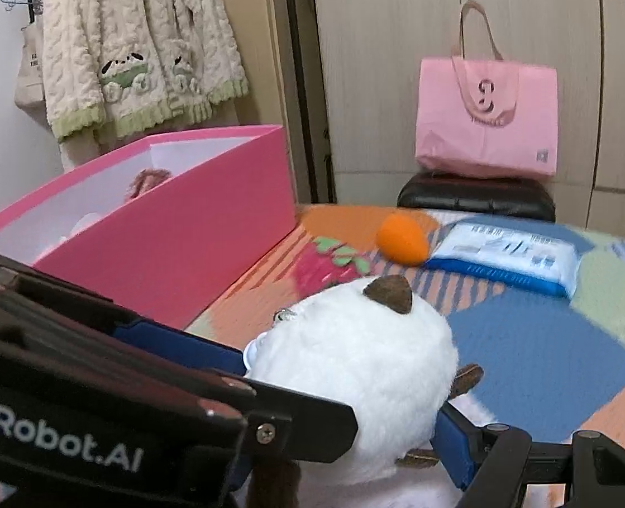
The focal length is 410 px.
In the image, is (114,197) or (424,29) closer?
(114,197)

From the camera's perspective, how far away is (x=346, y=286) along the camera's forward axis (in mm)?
145

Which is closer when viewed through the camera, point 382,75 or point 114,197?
point 114,197

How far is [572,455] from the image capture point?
0.230 feet

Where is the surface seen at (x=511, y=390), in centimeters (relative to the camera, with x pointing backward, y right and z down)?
(-20.6, 11.2, 7.5)

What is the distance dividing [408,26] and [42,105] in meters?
1.23

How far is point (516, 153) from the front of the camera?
79.8 centimetres

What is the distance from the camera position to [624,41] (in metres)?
0.70

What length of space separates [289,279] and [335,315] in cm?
21.9

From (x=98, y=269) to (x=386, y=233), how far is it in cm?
22.5

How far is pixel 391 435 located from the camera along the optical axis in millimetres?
114

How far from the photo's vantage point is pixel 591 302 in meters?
0.26

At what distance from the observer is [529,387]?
20.6cm

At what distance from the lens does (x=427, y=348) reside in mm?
124

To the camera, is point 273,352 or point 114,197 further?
point 114,197

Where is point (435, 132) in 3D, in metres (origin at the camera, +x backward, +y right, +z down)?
(-0.863, 0.263, -0.274)

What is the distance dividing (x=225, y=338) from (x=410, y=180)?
0.78 meters

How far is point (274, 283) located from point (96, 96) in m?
0.71

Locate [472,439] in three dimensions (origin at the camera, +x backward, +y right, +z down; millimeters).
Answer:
(-95, 42, 48)

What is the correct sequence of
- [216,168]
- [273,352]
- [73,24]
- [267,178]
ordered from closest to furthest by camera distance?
[273,352] < [216,168] < [267,178] < [73,24]

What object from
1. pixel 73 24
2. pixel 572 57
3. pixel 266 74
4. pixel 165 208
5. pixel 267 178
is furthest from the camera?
pixel 266 74

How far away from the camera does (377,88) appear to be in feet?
3.22

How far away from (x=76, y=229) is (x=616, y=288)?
1.653ft
